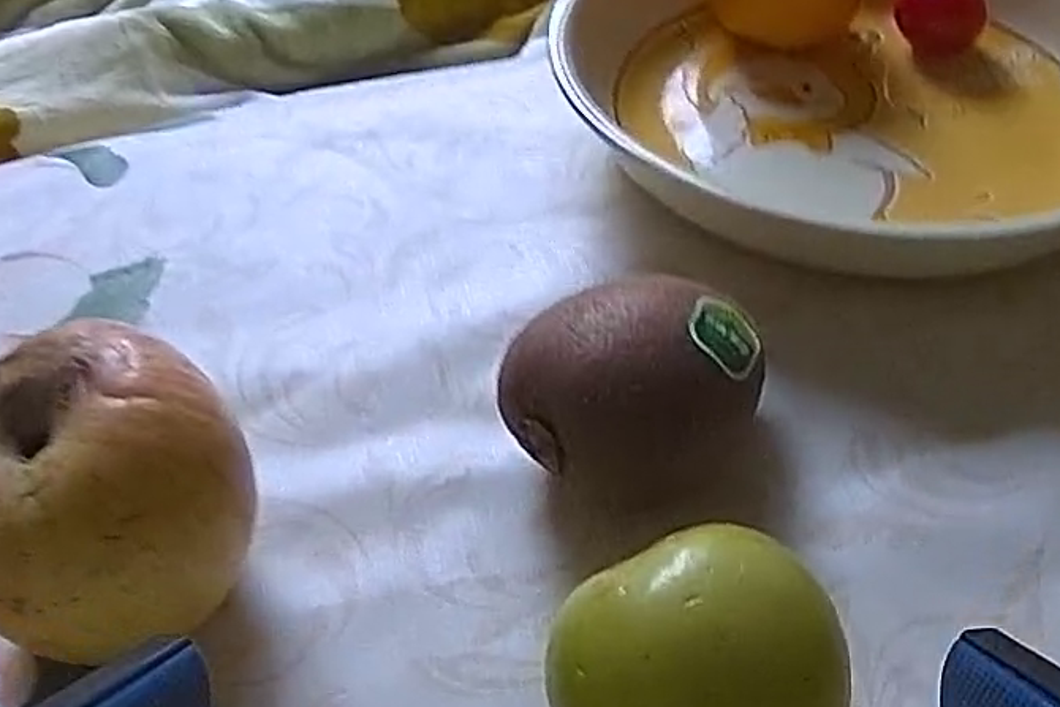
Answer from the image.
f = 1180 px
I'm curious, is the kiwi narrower than 8.3 centimeters? (yes/no)
Answer:
Yes.
To sit in the horizontal centre of the image, should the yellowish apple seen at 95,489 move right or left?
Answer:
right
Against the yellowish apple seen at 95,489, is the small green apple seen at 693,660 positioned right or left in this shot?
Answer:
right
Which side of the image would the kiwi move toward on its way to the yellowish apple seen at 95,489, the left or the right?
Answer:
left
Tell me if the kiwi is up or down from the small green apple seen at 693,660 in this photo.
Answer:
up
Relative to the photo, should the small green apple seen at 693,660 be pushed down or up so it arrives at the yellowish apple seen at 95,489?
Answer:
up
